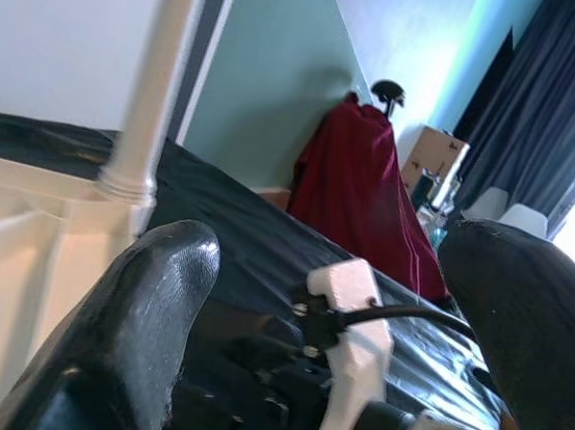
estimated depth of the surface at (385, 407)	0.22 m
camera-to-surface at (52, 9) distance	0.50 m
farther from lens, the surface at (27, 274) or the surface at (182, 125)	the surface at (182, 125)
